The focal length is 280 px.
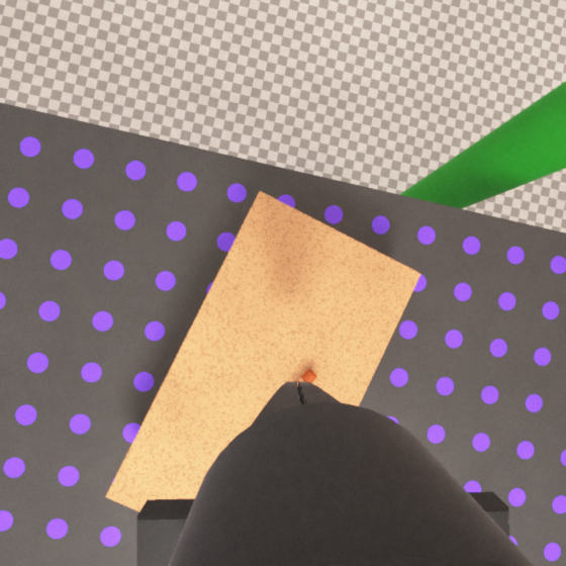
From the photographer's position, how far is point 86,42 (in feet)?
2.99

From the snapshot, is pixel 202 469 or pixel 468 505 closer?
pixel 468 505

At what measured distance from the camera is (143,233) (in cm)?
26.8

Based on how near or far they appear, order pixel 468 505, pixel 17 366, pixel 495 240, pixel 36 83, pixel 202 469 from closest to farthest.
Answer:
pixel 468 505 < pixel 202 469 < pixel 17 366 < pixel 495 240 < pixel 36 83

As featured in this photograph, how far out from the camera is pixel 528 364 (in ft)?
0.95

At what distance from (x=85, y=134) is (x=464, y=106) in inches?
47.21

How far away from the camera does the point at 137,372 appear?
0.873ft

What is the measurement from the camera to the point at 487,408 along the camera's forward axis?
0.29m

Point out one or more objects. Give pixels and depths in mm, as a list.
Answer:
- box [265, 341]: 213 mm

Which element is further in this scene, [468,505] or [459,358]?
[459,358]

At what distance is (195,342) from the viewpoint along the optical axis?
21.0 cm

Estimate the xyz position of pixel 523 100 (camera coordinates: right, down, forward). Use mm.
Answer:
(857, -652, 1005)

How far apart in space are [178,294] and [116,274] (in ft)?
0.20

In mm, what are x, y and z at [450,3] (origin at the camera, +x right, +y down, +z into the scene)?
(590, -985, 991)

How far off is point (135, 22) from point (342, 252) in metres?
1.21

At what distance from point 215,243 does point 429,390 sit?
259 millimetres

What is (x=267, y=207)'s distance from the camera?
0.21 metres

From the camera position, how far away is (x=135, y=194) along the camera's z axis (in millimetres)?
268
